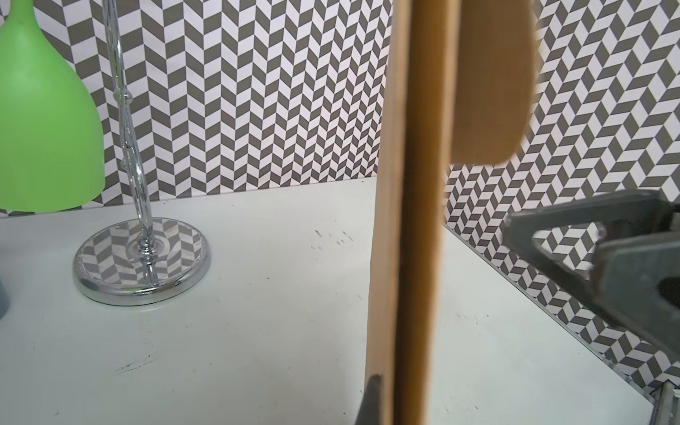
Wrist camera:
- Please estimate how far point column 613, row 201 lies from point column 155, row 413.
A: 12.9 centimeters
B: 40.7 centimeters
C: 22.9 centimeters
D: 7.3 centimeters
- B
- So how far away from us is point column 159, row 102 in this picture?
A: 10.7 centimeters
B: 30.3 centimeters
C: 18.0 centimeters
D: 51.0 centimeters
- D
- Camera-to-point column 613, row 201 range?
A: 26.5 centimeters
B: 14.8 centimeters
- B
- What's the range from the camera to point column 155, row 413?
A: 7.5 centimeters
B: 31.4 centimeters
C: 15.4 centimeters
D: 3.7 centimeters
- B
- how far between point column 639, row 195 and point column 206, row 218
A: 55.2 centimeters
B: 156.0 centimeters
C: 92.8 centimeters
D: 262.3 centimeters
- A
